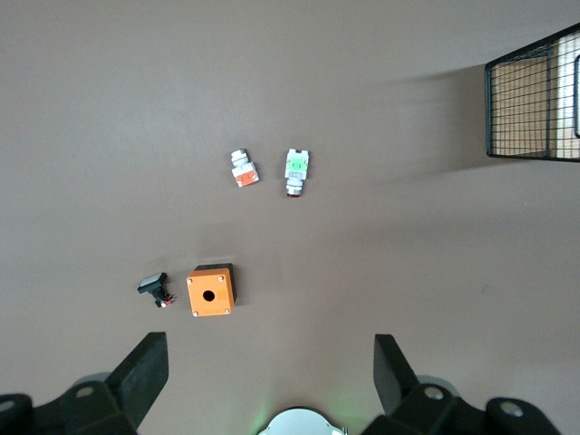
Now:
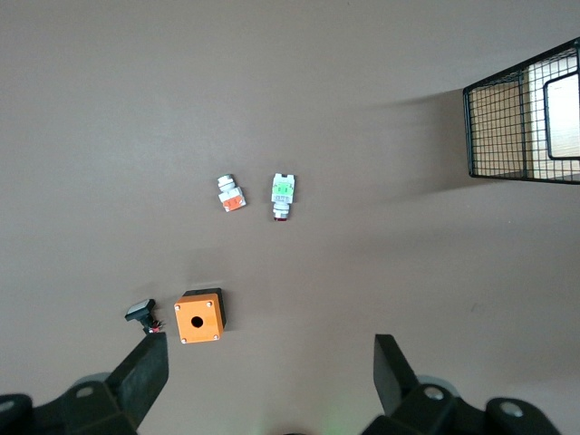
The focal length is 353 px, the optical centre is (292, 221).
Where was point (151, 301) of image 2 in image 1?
[163, 274]
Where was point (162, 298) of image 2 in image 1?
[174, 272]
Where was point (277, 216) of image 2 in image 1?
[290, 192]
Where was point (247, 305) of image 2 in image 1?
[258, 281]
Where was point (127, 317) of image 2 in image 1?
[139, 290]
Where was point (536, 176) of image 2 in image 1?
[559, 155]
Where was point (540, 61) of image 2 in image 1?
[572, 33]
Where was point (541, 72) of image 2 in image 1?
[572, 45]
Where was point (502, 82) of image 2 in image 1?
[528, 58]
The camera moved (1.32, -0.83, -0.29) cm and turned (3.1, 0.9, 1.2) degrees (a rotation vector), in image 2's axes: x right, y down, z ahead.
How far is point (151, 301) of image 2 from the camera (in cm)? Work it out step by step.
Match in image 1: (163, 274)
Lens distortion: small
With the camera's turn undone = (163, 274) rotated by (-3.1, -0.9, -1.2) degrees = (157, 297)
Parallax in x = 157 - 151 = 6 px, too small to triangulate
Estimated depth ≈ 68.3 cm
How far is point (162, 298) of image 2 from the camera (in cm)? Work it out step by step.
Match in image 1: (174, 272)
Lens distortion: small
With the camera's turn undone = (174, 272) rotated by (-3.1, -0.9, -1.2) degrees = (168, 295)
Parallax in x = 168 - 162 = 6 px, too small to triangulate
Estimated depth ≈ 68.8 cm
